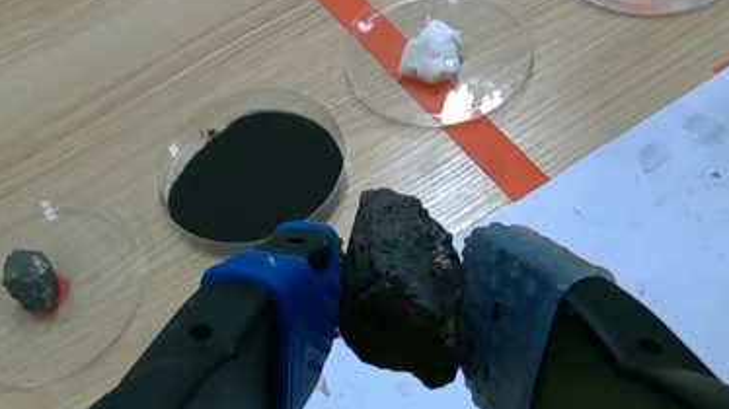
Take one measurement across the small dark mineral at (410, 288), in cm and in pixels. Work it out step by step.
Physical size ≈ 2.0 cm
Endpoints: (342, 288), (462, 288)
Apparent size = 462 − 342 = 120 px
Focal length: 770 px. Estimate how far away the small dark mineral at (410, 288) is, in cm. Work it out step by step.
Distance from the camera = focal length × physical size / apparent size = 770 × 2.0 / 120 = 12.8 cm
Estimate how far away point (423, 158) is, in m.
0.337
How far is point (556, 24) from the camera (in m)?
0.367
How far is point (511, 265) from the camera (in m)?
0.113
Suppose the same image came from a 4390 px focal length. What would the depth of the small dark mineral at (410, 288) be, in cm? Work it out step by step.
Distance from the camera = focal length × physical size / apparent size = 4390 × 2.0 / 120 = 73.2 cm
